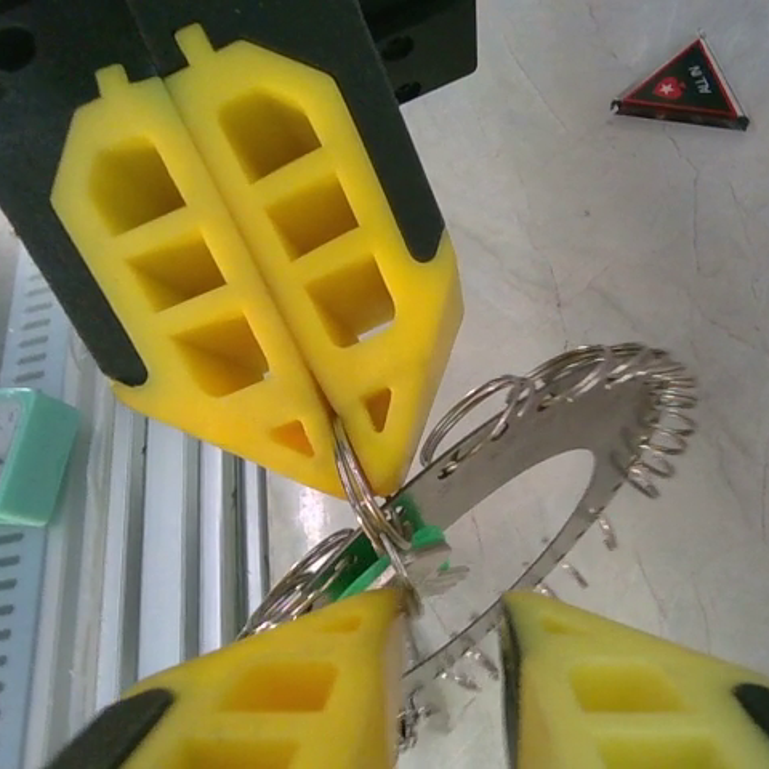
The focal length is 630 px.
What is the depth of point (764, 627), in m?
0.236
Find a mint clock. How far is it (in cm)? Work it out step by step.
Pixel: (4, 439)
Edges: (8, 390), (8, 523)
Span in pixels = 523 - 390 = 133 px
True span ~ 6.2 cm
Depth = focal length * true span / span in pixels = 630 * 6.2 / 133 = 29.4 cm
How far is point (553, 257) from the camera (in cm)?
31.2
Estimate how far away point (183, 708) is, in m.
0.061
